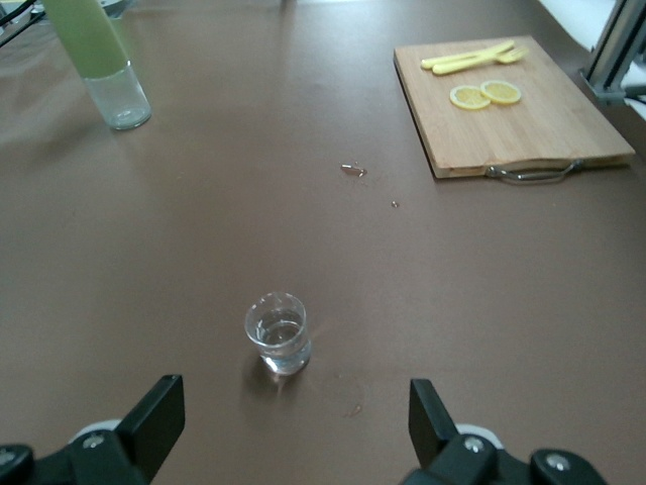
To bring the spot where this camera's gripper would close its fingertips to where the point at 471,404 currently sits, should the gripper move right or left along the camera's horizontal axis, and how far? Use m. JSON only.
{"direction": "right", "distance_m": 0.128}

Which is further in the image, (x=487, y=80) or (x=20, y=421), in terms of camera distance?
(x=487, y=80)

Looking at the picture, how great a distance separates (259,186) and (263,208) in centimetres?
4.2

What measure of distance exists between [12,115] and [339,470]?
0.755 meters

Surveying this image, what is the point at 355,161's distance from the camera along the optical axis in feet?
1.689

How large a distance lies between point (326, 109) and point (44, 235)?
1.360ft

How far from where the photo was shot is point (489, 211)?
441 mm

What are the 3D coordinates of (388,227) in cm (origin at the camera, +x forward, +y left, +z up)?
(43.6, -6.9, 1.8)

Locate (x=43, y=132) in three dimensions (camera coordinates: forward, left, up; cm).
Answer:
(61.3, 44.7, 17.6)

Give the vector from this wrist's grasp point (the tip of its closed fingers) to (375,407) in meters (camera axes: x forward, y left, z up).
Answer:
(0.151, -0.051, -0.072)

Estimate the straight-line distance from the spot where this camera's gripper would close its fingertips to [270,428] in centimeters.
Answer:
17.3

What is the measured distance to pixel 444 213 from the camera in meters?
0.445

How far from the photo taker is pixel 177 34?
82.8cm

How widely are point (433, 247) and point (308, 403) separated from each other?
0.205 m

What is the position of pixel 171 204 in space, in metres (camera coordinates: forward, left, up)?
(0.487, 0.193, 0.050)

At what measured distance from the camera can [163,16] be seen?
0.898 m

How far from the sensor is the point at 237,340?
362mm

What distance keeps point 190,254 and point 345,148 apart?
0.249 m

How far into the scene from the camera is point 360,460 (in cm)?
29.1

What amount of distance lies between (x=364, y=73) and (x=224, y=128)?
10.22 inches

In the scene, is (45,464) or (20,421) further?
(20,421)

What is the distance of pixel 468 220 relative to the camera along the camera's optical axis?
0.435 meters

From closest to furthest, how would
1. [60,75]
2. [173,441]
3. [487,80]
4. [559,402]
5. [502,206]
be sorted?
[173,441] < [559,402] < [502,206] < [487,80] < [60,75]

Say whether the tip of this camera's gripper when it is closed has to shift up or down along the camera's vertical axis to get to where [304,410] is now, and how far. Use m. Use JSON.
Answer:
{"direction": "down", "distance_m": 0.076}

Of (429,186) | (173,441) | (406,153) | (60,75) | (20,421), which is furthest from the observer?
(60,75)

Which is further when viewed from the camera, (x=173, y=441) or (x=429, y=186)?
(x=429, y=186)

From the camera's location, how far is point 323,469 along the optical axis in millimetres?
289
